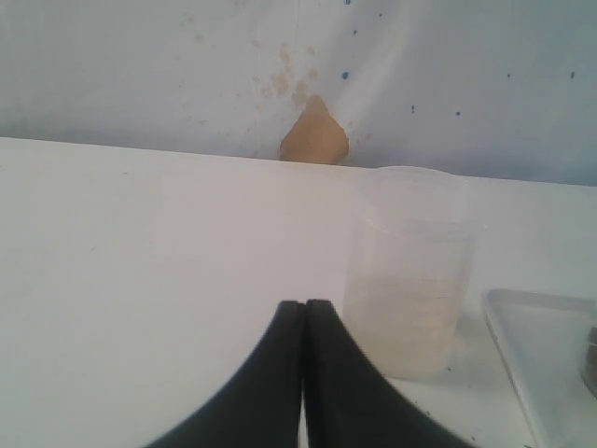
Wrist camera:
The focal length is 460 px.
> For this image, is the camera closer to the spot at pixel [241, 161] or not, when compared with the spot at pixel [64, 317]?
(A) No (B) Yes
(A)
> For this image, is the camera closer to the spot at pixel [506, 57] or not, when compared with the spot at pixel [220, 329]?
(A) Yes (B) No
(B)
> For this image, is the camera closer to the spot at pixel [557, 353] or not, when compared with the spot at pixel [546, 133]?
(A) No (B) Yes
(B)
